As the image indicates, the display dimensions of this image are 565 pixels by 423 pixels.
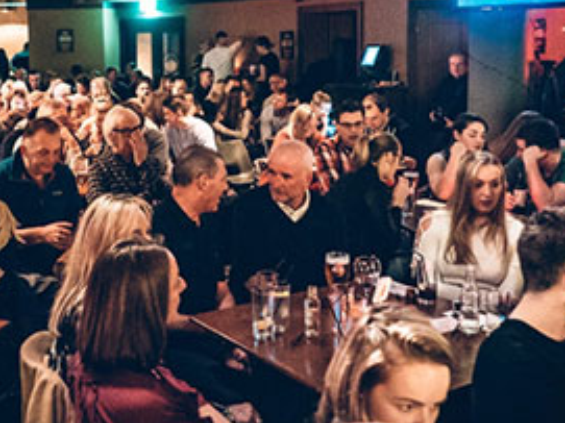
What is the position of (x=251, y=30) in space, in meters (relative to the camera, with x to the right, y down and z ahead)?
(-0.62, -3.55, 15.46)

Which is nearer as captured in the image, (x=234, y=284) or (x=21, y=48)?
(x=234, y=284)

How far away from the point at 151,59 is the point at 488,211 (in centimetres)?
1563

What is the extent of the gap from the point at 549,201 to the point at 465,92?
16.5 ft

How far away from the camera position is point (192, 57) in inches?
675

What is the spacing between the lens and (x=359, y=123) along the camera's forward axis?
19.0ft

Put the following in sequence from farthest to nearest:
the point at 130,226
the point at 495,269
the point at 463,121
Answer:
the point at 463,121, the point at 495,269, the point at 130,226

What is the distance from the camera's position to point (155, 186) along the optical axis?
5.46 m

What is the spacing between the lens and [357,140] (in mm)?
5539

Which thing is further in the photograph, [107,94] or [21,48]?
[21,48]

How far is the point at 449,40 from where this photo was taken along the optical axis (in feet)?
39.4

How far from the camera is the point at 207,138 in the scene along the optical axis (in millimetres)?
7032

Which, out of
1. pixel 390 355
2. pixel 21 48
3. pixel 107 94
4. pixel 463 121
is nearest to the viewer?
pixel 390 355

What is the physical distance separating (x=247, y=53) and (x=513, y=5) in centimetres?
786

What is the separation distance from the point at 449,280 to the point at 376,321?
1626mm

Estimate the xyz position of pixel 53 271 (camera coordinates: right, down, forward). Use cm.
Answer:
(-131, 35, 442)

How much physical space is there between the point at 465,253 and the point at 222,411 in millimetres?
1419

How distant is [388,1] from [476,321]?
9.89 metres

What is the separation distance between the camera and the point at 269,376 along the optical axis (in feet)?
11.5

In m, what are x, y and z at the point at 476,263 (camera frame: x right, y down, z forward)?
(0.84, 0.23, 3.69)

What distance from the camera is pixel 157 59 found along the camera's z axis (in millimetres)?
18194

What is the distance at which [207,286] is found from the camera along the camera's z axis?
12.5 feet

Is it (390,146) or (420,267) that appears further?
(390,146)
